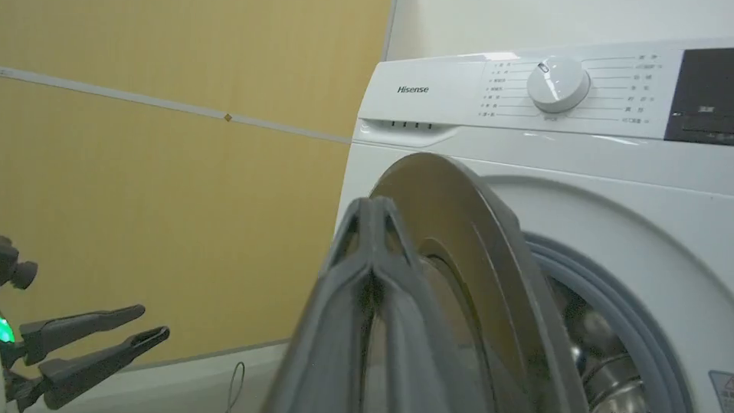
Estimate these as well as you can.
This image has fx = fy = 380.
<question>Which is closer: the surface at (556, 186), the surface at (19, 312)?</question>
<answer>surface at (556, 186)</answer>
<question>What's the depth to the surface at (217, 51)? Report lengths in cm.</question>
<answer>93.4</answer>
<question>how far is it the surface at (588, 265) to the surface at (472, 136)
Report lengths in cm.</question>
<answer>18.4</answer>
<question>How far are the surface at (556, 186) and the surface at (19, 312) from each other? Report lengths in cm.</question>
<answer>108.0</answer>
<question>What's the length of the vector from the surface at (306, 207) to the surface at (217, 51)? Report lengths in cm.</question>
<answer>52.8</answer>
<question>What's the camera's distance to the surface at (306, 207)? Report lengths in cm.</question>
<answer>122.8</answer>
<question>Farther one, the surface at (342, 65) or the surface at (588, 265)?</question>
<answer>surface at (342, 65)</answer>
